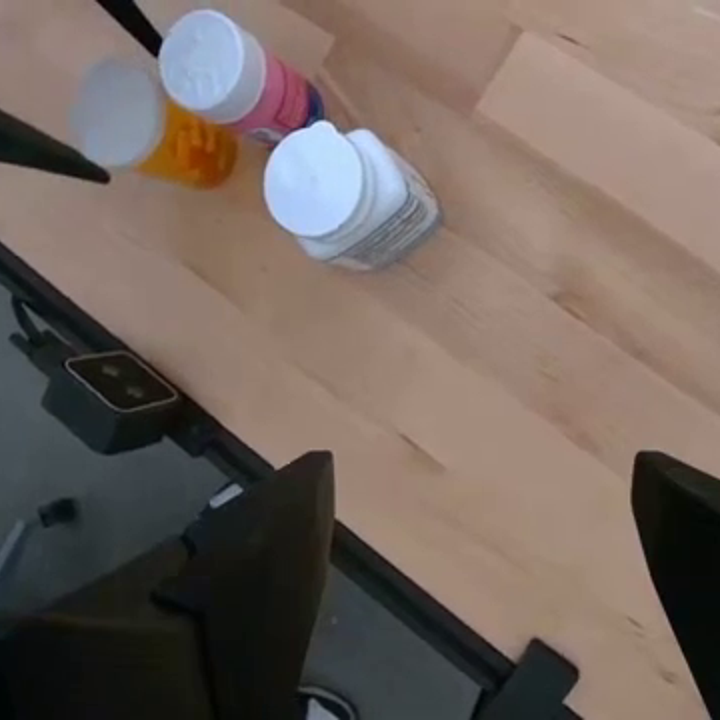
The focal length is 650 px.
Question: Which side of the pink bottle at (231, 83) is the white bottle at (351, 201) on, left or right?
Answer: right

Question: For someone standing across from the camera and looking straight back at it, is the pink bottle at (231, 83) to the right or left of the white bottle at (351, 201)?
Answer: right

